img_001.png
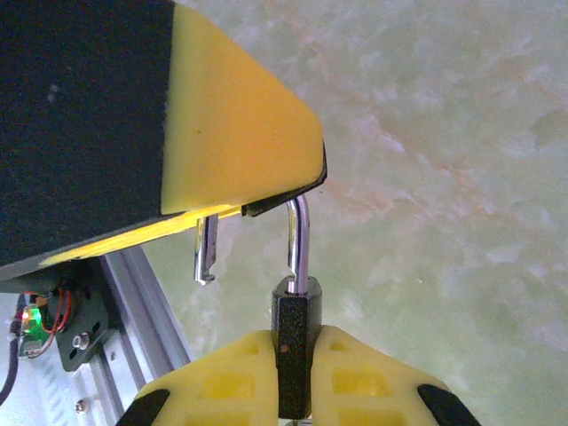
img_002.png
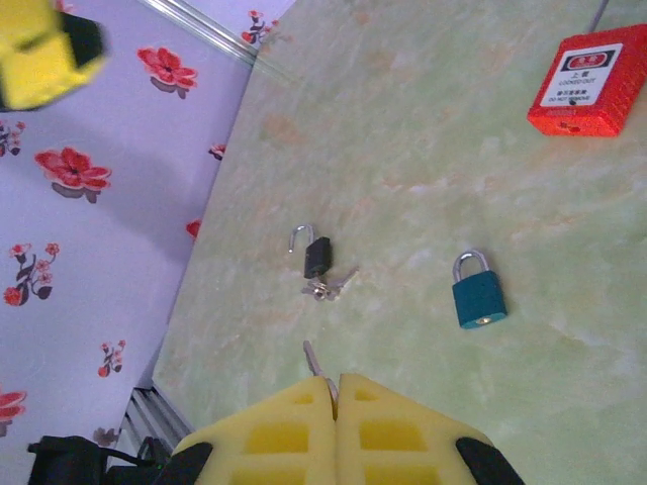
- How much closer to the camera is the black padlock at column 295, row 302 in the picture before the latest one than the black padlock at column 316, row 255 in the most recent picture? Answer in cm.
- 26.3 centimetres
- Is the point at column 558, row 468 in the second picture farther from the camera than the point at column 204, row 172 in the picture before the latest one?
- yes
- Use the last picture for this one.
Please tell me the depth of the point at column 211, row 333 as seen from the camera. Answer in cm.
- 51.0 centimetres
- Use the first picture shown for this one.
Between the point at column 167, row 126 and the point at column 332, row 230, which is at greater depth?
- the point at column 332, row 230
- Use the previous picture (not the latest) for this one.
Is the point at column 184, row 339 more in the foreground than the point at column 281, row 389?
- no
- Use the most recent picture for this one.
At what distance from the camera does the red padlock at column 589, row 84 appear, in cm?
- 18.1 centimetres
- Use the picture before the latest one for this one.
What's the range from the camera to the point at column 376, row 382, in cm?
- 6.8 centimetres
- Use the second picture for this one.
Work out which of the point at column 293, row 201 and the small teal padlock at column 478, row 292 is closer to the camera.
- the small teal padlock at column 478, row 292
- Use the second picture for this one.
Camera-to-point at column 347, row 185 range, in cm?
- 36.3 centimetres
